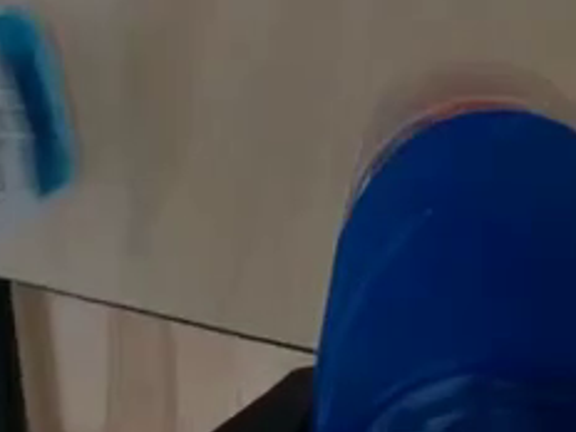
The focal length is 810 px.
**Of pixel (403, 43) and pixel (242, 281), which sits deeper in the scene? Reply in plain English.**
I'd go with pixel (242, 281).

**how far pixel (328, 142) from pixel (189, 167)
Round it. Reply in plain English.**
I'd say 4 cm.

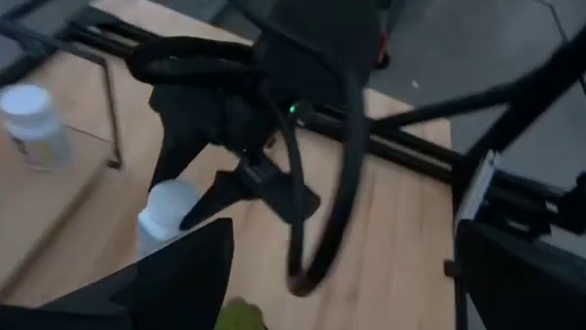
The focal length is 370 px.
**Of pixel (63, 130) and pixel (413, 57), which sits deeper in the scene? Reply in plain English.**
I'd go with pixel (413, 57).

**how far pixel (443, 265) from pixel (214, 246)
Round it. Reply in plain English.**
I'd say 56 cm.

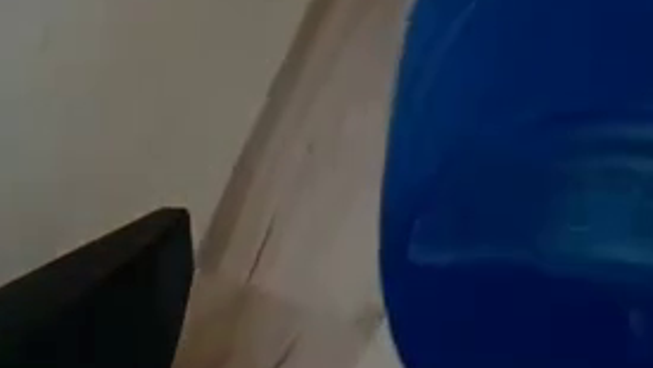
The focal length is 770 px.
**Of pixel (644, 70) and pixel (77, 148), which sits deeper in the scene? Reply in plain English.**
I'd go with pixel (77, 148).

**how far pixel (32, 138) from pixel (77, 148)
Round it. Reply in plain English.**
I'd say 1 cm.

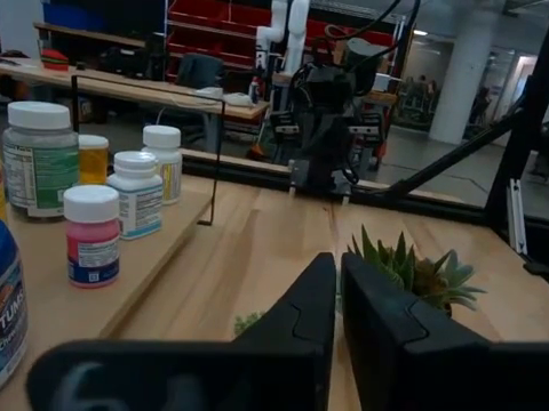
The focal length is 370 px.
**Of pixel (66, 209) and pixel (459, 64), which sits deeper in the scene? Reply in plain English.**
I'd go with pixel (459, 64).

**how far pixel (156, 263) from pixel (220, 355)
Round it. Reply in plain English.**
I'd say 35 cm.

